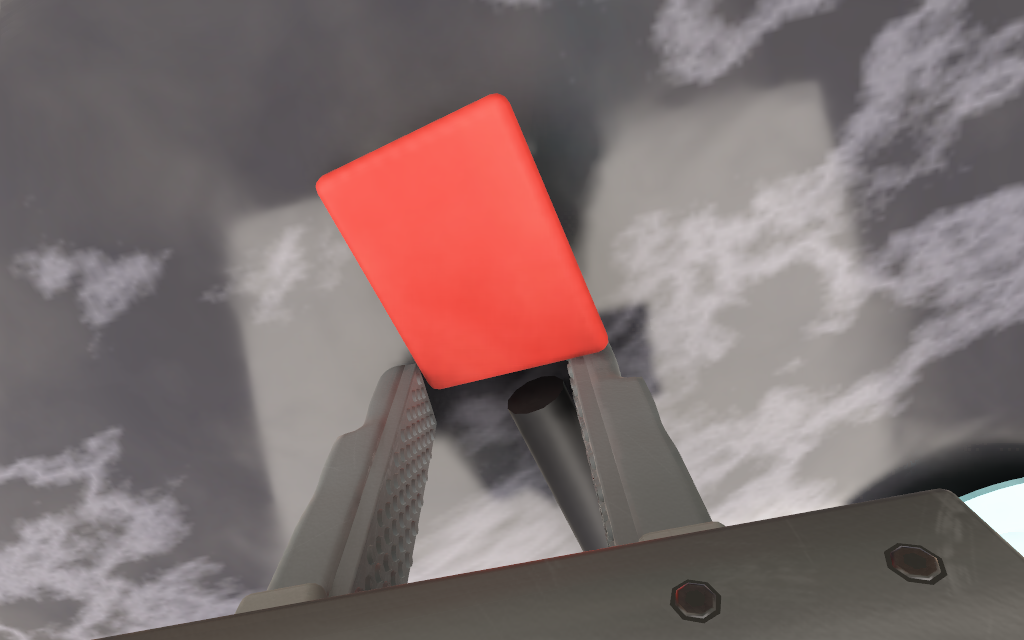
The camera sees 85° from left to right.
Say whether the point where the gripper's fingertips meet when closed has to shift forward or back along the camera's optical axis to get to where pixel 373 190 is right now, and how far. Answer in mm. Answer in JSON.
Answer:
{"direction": "back", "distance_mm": 30}

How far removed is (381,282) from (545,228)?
4.3 centimetres

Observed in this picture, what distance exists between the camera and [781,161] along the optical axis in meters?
0.131

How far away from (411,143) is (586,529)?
0.357 ft

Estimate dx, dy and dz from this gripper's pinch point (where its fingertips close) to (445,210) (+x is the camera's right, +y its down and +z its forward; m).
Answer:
(-0.010, -0.039, -0.033)

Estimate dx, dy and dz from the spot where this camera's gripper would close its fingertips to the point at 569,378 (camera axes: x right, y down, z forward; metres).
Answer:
(0.019, 0.000, 0.001)

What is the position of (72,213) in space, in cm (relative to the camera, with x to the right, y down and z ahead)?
(-10.4, -2.5, 13.3)

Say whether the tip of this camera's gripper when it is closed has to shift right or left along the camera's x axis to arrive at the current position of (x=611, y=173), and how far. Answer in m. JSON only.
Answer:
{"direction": "right", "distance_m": 0.027}

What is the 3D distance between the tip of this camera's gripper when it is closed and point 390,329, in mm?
31

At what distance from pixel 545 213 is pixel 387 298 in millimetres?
45

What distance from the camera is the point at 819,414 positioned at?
0.158m

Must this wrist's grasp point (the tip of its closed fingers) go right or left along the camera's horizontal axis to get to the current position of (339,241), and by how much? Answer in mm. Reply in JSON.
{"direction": "left", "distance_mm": 38}

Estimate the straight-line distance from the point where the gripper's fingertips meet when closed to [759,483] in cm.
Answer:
8.6

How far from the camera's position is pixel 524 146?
11.0 centimetres

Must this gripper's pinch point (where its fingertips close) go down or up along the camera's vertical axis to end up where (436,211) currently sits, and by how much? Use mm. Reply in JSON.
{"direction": "up", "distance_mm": 39}

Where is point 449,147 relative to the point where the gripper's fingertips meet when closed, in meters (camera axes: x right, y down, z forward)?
(-0.009, -0.050, -0.040)

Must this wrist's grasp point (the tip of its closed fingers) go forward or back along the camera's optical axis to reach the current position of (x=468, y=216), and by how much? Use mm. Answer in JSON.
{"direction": "back", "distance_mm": 33}

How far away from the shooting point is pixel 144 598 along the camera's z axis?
0.180 metres

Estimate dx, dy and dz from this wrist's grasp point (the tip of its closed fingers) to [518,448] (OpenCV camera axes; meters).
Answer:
(0.006, 0.021, 0.009)

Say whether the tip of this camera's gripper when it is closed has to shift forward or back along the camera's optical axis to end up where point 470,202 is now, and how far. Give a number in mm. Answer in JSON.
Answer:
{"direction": "back", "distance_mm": 35}
